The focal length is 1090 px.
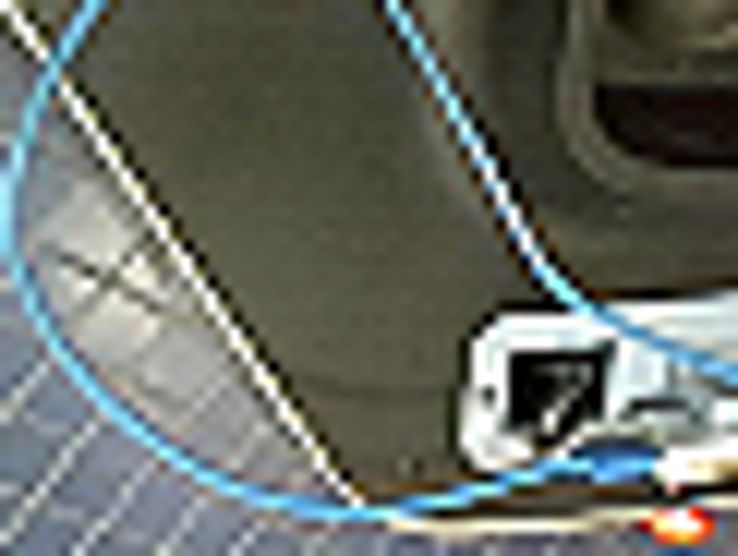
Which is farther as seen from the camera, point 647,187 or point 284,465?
point 284,465

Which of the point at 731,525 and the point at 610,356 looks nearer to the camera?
the point at 610,356

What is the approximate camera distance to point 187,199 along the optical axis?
29.2 cm

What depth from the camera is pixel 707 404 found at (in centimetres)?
35.4

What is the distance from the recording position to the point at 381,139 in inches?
11.98

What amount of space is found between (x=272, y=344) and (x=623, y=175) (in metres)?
0.112

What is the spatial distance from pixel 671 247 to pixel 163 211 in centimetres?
16.8

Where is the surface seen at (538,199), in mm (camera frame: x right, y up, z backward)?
(51, 24, -325)

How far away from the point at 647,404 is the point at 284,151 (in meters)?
0.157

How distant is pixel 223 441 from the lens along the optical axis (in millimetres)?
729

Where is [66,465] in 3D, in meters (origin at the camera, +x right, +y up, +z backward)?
(-0.191, -0.118, -0.691)

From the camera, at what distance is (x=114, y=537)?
0.726 metres

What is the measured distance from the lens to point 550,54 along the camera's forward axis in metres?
0.289

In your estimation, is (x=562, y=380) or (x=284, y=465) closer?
(x=562, y=380)

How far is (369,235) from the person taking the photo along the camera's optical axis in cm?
31.4

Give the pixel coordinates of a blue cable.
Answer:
(66,66)

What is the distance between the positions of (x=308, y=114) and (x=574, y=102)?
0.073 metres

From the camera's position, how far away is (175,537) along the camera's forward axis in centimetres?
74.4
